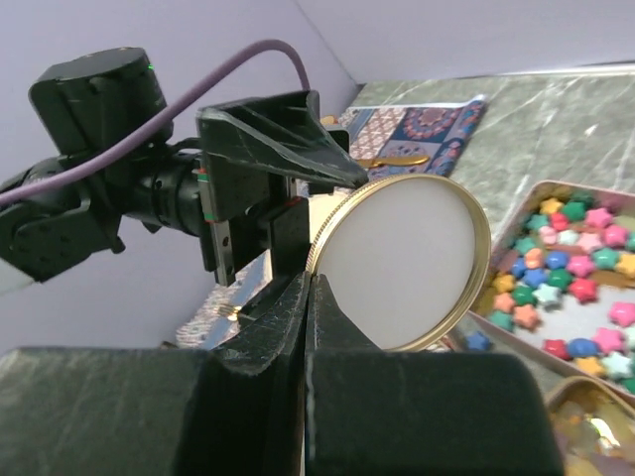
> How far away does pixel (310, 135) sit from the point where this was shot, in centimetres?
21.3cm.
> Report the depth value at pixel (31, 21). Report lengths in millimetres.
568mm.
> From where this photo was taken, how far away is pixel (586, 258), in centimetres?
38.4cm.
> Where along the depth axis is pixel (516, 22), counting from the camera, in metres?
0.538m.
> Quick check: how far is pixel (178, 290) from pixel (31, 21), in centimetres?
50.9cm.
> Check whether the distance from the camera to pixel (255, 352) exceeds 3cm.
Yes.
